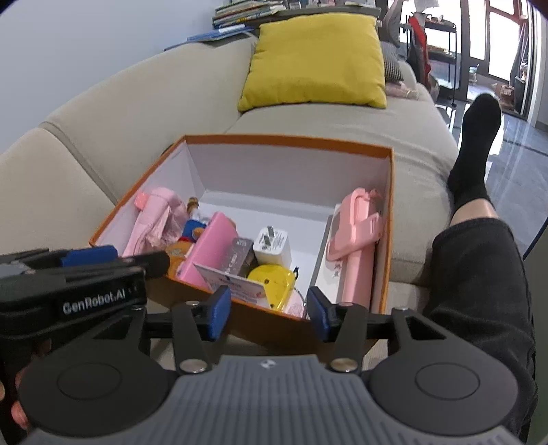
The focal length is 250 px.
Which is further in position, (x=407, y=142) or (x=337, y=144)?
(x=407, y=142)

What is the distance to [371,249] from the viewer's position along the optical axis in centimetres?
20.6

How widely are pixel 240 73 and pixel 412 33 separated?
1.319 m

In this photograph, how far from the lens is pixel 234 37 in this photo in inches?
28.56

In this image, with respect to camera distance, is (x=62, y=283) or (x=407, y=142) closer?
(x=62, y=283)

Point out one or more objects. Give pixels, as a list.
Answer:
- card (229,280)

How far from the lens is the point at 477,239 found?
0.618ft

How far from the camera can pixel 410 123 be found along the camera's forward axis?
20.15 inches

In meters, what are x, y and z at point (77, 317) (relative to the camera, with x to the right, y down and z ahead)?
(-0.075, 0.037, 0.072)

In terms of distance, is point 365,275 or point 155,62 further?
point 155,62

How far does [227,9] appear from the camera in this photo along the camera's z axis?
803 mm

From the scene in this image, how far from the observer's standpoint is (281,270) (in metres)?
0.235

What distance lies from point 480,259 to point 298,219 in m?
0.239

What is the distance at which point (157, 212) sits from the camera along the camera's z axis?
0.811ft

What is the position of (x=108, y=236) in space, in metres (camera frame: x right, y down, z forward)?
(-0.160, 0.013, 0.215)

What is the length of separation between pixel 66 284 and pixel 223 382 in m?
0.074

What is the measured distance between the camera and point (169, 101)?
0.478m

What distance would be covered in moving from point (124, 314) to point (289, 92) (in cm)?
70.8
